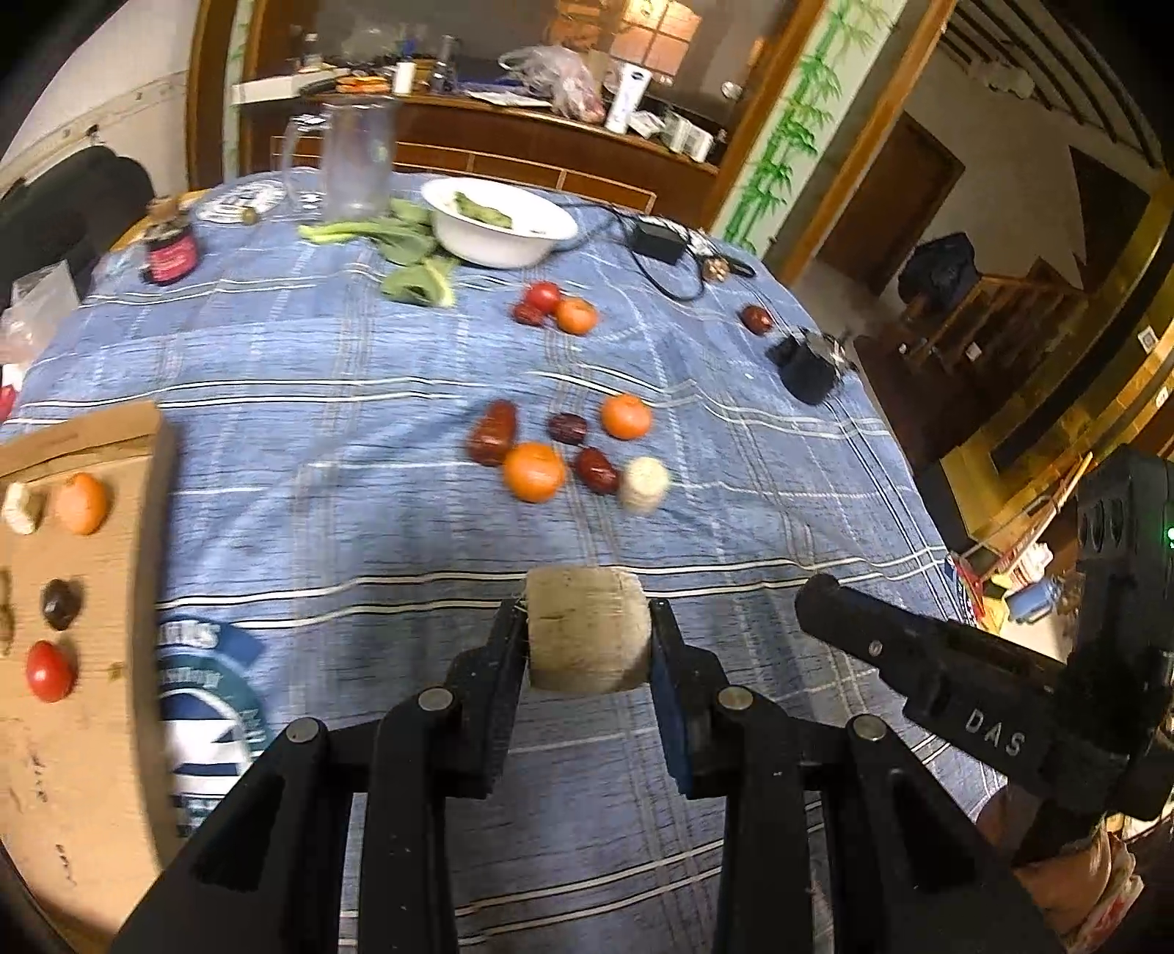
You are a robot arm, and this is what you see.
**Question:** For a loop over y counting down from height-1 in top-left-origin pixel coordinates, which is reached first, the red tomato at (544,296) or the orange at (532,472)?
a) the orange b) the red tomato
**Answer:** a

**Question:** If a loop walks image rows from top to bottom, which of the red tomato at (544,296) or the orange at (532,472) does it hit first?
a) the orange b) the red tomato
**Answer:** b

